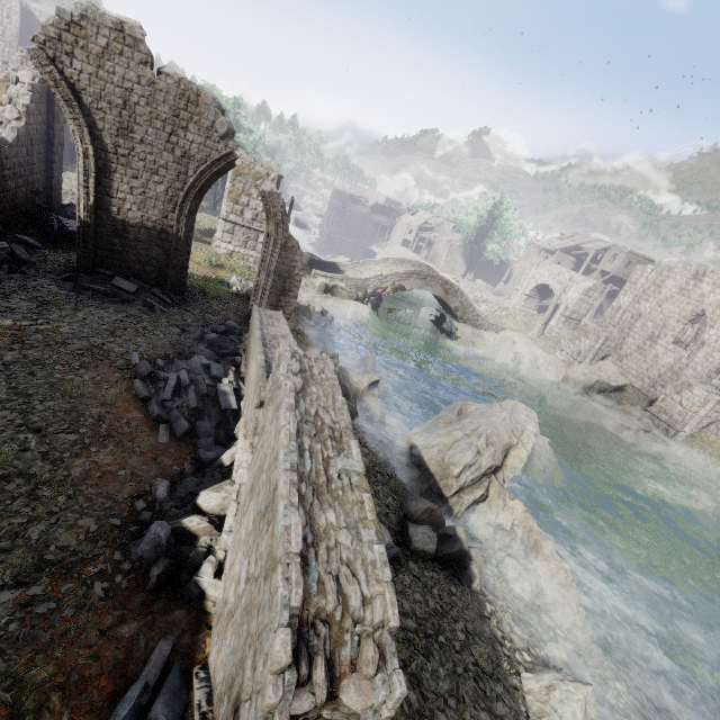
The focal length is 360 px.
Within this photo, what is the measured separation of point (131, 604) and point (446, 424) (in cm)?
1100

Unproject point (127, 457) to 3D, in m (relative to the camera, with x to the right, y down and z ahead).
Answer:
(-4.12, 1.72, 6.38)

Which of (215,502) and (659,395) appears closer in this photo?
(215,502)

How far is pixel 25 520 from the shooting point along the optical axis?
4.79 metres

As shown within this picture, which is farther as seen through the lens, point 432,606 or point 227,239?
point 227,239

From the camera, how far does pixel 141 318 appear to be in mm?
11375

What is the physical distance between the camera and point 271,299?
1498 cm

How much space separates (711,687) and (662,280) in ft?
90.3

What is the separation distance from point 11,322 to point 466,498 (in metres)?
12.7

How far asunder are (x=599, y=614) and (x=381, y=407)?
914cm

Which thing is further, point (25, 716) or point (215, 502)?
point (215, 502)

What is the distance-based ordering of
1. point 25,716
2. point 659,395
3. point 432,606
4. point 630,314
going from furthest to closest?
1. point 630,314
2. point 659,395
3. point 432,606
4. point 25,716

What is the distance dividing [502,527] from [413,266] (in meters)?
26.5

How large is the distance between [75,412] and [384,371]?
44.4 ft

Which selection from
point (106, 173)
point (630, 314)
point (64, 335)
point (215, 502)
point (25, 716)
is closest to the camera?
point (25, 716)

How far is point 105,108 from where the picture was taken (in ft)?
34.6

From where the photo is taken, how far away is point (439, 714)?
4699 mm

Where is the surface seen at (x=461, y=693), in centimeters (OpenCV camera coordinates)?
(149, 488, 527)

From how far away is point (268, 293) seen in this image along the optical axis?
47.8ft

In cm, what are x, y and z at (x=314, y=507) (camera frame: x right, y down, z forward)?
(-39, 126, 308)

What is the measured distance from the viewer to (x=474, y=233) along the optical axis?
5591cm

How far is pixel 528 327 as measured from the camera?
1457 inches

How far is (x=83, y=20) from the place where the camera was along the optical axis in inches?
376
